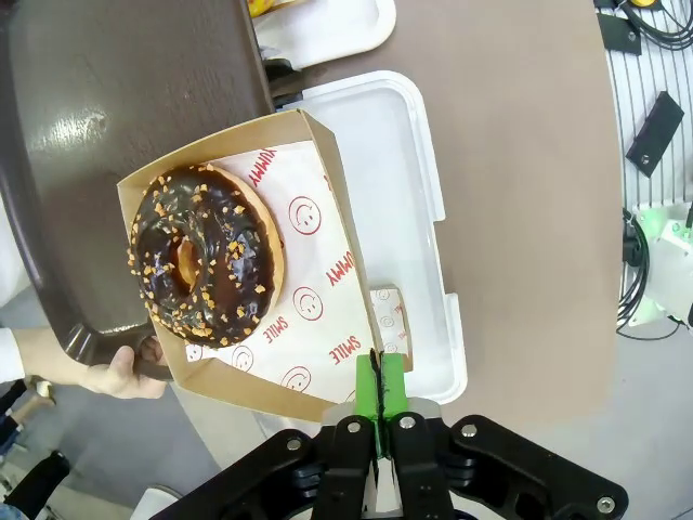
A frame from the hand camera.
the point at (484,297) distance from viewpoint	50.6 cm
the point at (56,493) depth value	318.5 cm
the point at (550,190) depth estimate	43.9 cm
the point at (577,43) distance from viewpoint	36.0 cm
